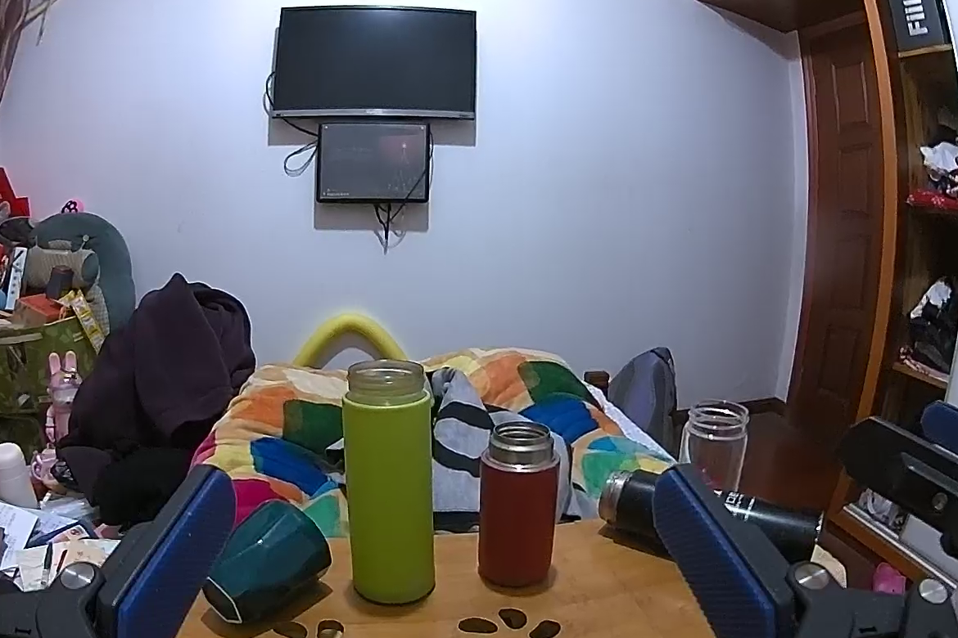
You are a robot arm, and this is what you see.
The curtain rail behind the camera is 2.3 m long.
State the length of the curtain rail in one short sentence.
The curtain rail is 2.3 m long.

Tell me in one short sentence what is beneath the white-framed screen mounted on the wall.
The upper wall screen has a dark frame, not a white one, and a smaller dark screen is beneath it.

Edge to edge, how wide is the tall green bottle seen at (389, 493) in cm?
It measures about 6.1cm.

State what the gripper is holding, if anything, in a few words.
nothing, the jaws are open

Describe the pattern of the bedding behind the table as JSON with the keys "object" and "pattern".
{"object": "bedding", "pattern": "multicoloured patches"}

